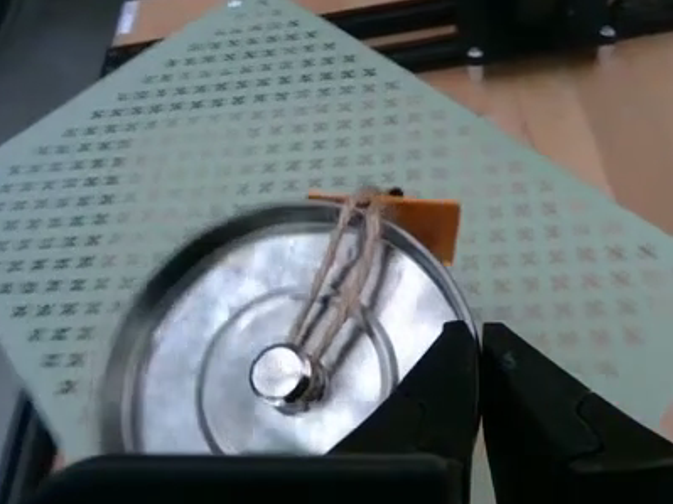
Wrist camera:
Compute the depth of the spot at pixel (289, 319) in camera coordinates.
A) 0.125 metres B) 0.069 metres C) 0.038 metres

A) 0.125 metres

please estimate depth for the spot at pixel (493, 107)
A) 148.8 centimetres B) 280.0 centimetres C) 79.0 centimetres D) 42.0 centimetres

D) 42.0 centimetres

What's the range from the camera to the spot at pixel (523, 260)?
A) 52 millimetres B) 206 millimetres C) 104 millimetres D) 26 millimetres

B) 206 millimetres

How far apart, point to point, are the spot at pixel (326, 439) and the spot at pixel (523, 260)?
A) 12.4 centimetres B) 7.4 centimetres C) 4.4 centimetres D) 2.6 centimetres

A) 12.4 centimetres

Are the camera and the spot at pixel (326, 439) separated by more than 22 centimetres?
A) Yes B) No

B) No

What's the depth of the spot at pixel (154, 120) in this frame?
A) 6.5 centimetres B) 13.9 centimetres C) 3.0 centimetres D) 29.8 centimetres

D) 29.8 centimetres

